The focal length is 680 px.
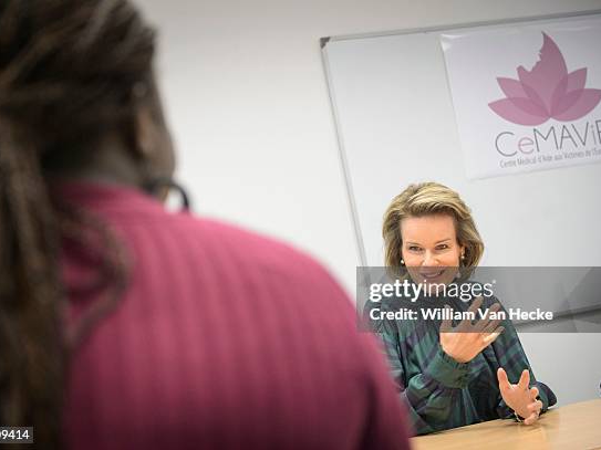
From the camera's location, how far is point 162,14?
114 inches

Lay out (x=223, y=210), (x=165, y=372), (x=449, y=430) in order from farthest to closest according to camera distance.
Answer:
(x=223, y=210) > (x=449, y=430) > (x=165, y=372)

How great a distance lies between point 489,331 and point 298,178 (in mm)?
1169

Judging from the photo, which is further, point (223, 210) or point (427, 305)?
point (223, 210)

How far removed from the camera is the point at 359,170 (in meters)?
2.98

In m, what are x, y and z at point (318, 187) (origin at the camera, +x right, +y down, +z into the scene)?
(0.08, -0.16, 2.97)

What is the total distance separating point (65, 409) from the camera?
19.9 inches

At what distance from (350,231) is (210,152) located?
2.28ft

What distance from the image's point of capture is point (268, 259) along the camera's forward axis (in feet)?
1.85

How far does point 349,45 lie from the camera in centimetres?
303

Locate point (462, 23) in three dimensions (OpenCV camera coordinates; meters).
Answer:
(0.76, -0.94, 3.20)

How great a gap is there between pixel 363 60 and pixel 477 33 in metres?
0.59

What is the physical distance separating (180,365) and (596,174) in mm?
3092

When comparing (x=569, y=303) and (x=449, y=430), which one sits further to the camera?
(x=569, y=303)

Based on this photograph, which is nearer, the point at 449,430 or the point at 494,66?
the point at 449,430

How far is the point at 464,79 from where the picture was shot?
3140 millimetres

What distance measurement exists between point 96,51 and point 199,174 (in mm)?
2333

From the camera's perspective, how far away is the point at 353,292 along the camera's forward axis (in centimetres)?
294

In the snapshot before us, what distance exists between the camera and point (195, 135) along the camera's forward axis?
2.89 meters

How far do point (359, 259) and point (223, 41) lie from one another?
1.11 m

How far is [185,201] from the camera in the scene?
26.5 inches

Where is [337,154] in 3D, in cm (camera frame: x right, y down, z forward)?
(16, -31, 300)

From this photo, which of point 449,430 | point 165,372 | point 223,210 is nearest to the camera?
point 165,372
